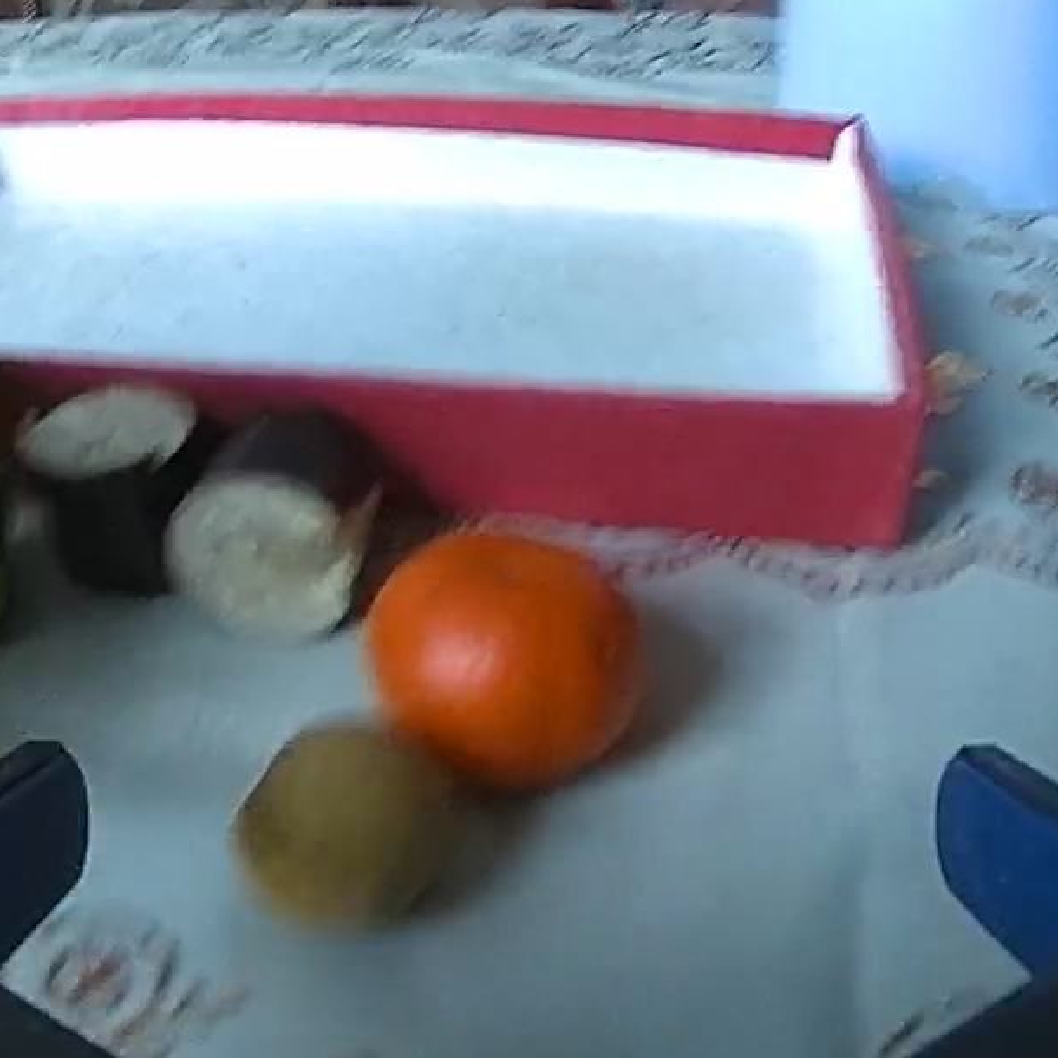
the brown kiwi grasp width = 2.8 cm.
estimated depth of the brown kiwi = 16.4 cm.
